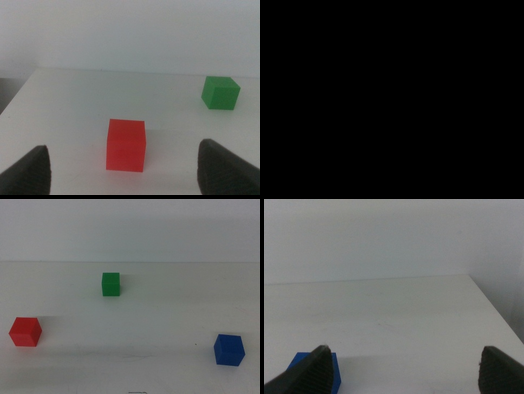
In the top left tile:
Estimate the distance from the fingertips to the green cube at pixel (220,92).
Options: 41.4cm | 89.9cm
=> 41.4cm
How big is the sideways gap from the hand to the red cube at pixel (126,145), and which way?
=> right: 0.8cm
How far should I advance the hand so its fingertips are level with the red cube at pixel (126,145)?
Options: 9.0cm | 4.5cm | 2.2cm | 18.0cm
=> 18.0cm
